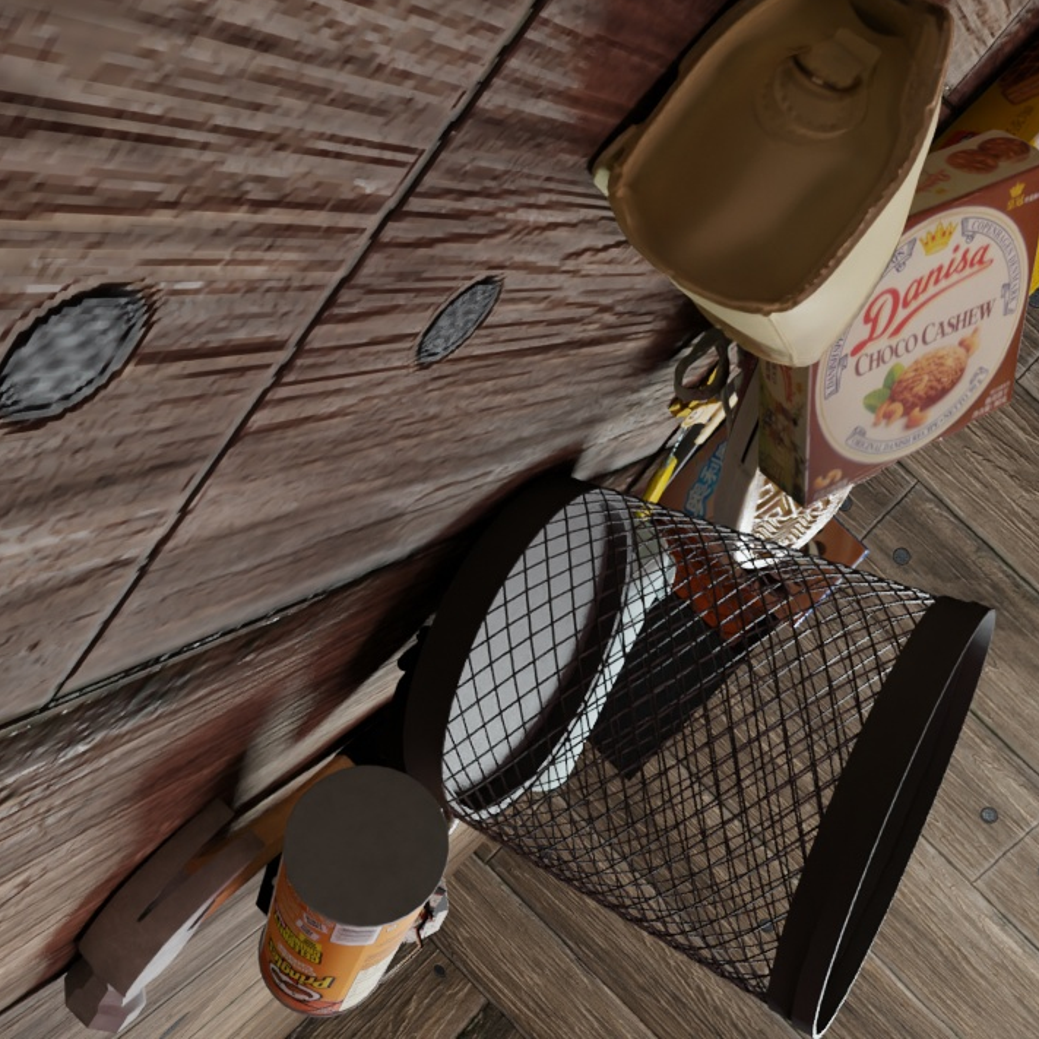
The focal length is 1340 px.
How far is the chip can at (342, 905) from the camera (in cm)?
69.5
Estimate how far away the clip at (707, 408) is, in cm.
83.0
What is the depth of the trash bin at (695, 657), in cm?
108.5
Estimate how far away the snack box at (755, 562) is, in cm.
105.3
